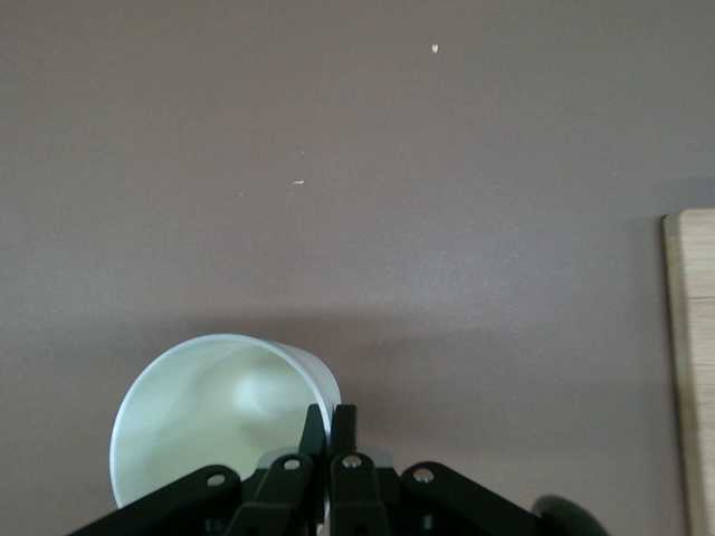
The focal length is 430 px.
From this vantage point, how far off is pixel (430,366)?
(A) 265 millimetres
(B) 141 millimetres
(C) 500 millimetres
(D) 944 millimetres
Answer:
(A)
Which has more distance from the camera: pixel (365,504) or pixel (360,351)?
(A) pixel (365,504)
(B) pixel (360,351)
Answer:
(B)
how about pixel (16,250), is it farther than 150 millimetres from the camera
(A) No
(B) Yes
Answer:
(B)
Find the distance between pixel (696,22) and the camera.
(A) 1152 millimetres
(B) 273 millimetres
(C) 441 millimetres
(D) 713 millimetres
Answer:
(B)
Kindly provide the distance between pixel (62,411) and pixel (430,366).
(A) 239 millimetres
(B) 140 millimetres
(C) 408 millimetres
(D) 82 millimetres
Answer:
(A)
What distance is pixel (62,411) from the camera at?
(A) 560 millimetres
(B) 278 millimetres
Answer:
(B)
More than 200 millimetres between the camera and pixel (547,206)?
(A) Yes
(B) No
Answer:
(A)
